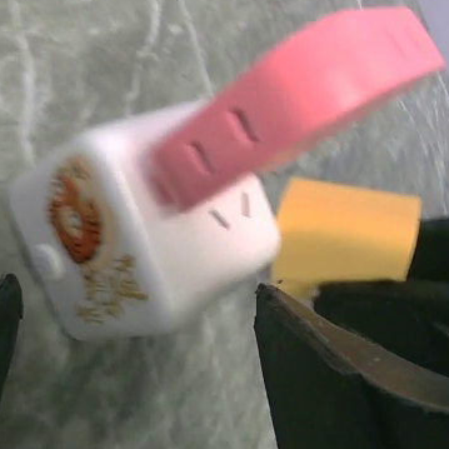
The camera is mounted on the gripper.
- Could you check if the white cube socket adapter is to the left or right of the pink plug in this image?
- Left
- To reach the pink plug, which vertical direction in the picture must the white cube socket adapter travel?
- Up
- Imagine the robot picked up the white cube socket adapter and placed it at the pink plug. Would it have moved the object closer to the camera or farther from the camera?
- Closer
